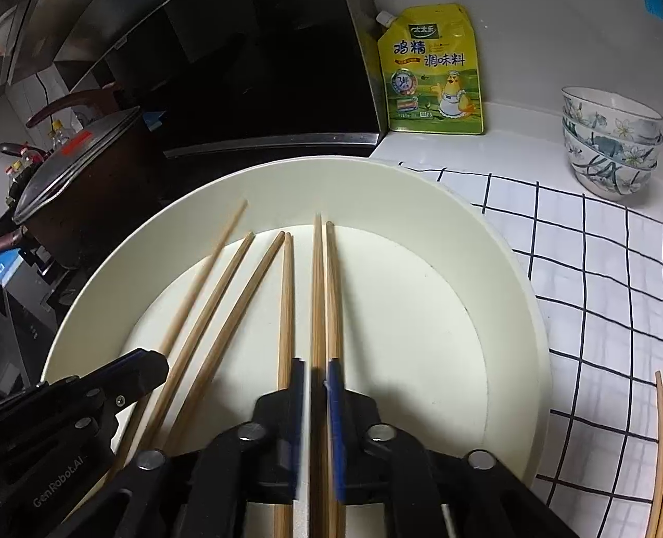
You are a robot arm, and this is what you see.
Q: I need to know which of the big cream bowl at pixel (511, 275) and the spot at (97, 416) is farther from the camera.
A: The big cream bowl at pixel (511, 275)
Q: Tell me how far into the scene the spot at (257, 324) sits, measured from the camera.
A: 20.3 centimetres
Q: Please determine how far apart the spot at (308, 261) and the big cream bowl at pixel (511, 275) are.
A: 14.3 centimetres
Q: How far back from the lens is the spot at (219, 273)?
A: 24.7 centimetres
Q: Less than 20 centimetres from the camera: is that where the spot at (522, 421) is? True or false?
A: True
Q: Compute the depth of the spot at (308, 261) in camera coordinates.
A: 23.0 centimetres
